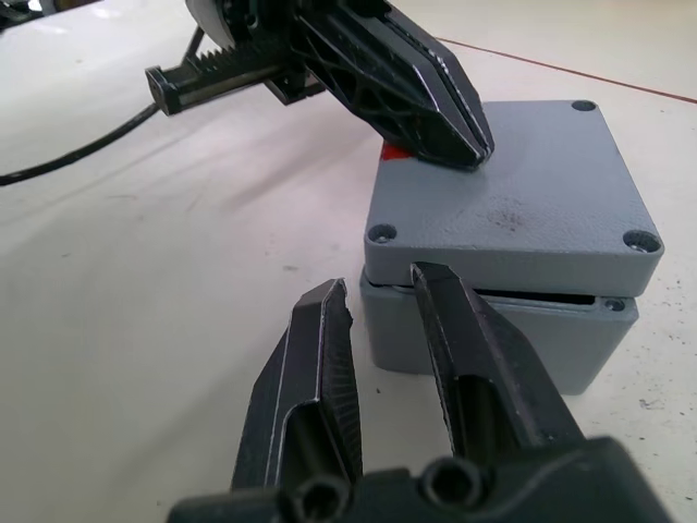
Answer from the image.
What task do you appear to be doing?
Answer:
Opening or closing a grey box
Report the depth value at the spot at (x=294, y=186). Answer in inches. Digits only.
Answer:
8.7
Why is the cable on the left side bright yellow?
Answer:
It isn't yellow; it's black.
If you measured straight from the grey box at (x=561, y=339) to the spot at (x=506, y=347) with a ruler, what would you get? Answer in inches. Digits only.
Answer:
1.9
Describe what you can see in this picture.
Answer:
Two black robotic grippers are at a grey box with a slightly displaced lid, which sits on a scuffed white surface with a black cable off to the left.
